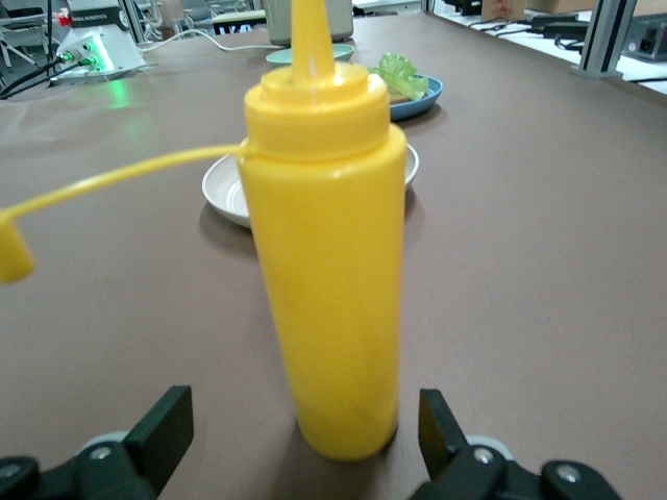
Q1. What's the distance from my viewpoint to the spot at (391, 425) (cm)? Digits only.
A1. 17.1

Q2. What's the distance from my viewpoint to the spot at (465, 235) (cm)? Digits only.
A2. 30.4

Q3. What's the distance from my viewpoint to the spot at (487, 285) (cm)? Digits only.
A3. 25.6

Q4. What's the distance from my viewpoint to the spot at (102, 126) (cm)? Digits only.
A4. 64.0

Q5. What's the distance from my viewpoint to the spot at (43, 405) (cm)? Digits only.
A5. 20.9

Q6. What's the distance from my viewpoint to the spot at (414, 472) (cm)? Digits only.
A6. 16.6

